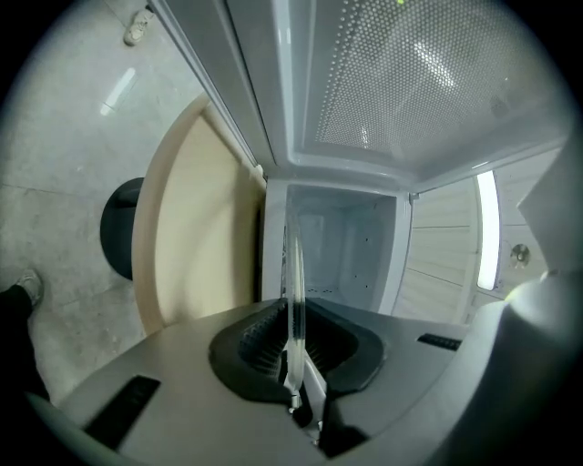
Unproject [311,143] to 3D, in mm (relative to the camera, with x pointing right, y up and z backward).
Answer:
(21, 92, -126)

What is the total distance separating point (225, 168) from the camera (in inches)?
4.51

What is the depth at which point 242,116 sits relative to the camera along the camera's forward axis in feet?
0.292

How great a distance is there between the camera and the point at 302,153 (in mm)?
144

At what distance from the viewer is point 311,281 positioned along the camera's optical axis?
0.419 metres

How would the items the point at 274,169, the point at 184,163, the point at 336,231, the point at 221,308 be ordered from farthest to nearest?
the point at 336,231
the point at 274,169
the point at 221,308
the point at 184,163

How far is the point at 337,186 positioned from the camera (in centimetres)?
19.1

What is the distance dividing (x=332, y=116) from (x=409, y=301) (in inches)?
123.96

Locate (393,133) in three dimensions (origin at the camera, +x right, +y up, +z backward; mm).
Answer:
(91, 89, -91)

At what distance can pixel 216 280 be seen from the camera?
118mm

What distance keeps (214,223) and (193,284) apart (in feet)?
0.172

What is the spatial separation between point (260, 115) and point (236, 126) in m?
0.028

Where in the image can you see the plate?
(293, 274)

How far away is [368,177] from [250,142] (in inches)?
6.07

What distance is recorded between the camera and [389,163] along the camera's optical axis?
0.447 ft

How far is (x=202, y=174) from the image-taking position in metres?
0.087

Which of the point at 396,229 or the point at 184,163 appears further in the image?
the point at 396,229

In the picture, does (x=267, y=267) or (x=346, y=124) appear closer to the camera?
(x=346, y=124)
